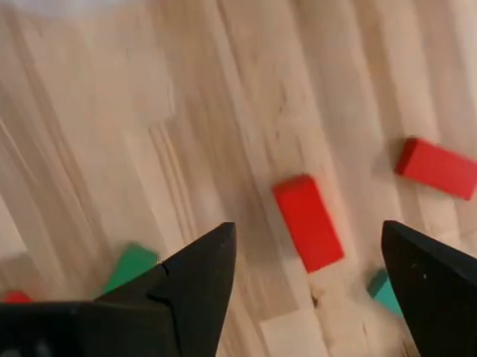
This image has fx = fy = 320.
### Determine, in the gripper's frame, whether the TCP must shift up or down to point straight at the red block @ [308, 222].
It's down in the gripper's frame.

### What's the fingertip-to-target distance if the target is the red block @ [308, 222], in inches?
4.4 in in a straight line.

